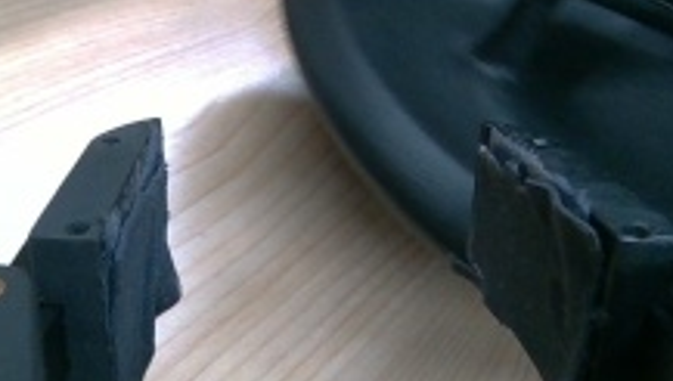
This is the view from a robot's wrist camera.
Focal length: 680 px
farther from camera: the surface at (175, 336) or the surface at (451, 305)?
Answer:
The surface at (451, 305)
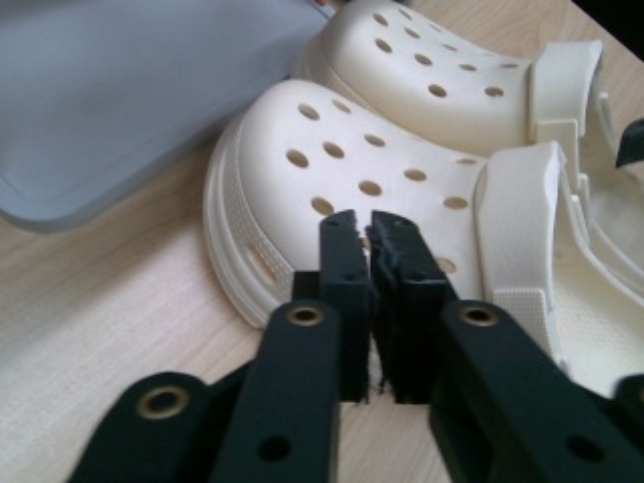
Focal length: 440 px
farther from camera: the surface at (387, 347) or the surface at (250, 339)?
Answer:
The surface at (250, 339)
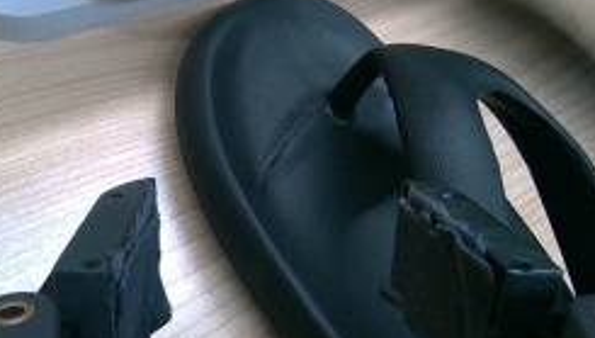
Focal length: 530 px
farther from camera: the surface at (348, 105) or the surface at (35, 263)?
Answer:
The surface at (348, 105)
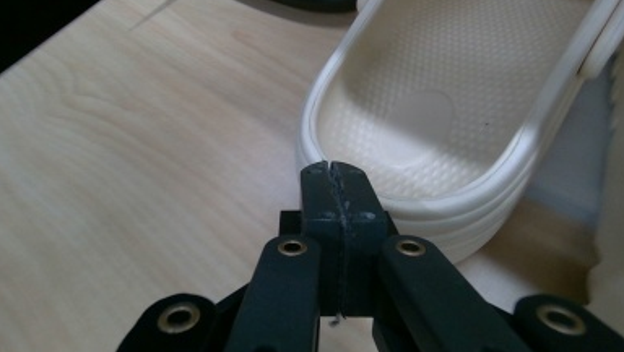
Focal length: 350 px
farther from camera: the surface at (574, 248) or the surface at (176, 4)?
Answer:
The surface at (176, 4)
